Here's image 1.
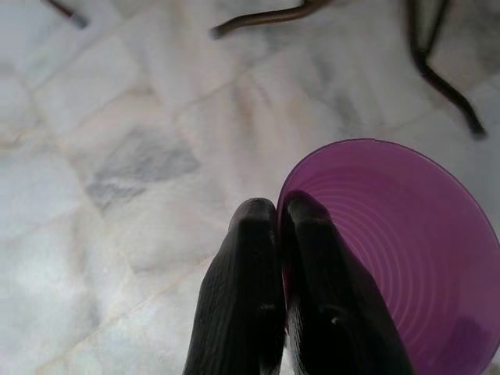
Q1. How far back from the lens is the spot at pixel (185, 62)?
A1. I'd estimate 802mm.

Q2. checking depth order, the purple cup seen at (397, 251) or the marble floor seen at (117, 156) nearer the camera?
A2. It looks like the purple cup is nearer.

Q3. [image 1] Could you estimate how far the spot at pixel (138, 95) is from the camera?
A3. The depth is 791mm.

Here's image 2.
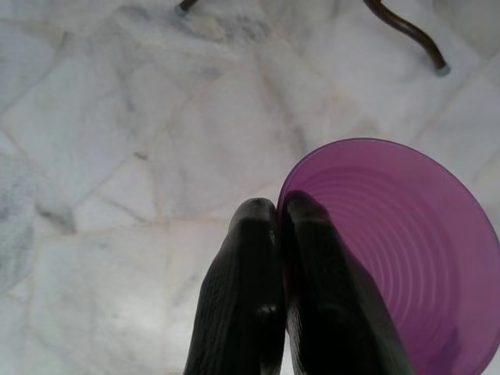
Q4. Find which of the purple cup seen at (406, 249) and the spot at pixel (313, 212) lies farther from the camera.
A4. The purple cup seen at (406, 249).

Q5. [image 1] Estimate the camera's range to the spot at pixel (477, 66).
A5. I'd say 800mm.

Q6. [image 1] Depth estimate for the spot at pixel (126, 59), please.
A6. Approximately 809mm.

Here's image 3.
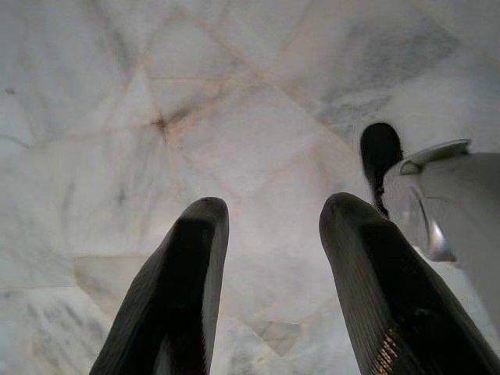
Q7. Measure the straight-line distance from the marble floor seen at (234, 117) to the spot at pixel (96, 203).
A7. 465mm

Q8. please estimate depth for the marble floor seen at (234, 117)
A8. It's about 687mm away.

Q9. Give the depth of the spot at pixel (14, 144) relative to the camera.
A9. Roughly 916mm.

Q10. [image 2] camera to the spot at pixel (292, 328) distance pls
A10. Maybe 67mm.

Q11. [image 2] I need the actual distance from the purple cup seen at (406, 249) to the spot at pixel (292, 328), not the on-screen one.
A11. About 78mm apart.

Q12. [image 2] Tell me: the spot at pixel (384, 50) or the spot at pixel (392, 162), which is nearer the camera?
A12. Should be the spot at pixel (392, 162).

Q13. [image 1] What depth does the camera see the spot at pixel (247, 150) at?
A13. It's 740mm away.

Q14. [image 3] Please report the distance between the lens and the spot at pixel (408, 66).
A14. Approximately 581mm.

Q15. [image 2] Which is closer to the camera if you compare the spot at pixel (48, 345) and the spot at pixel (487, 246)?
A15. The spot at pixel (487, 246) is closest.

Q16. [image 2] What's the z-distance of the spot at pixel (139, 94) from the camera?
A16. 793mm from the camera.

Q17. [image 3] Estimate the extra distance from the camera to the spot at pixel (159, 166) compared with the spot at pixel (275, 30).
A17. The gap is 132mm.

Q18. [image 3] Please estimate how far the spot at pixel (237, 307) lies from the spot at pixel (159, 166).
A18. About 390mm.

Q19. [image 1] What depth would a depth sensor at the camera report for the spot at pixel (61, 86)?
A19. I'd say 807mm.

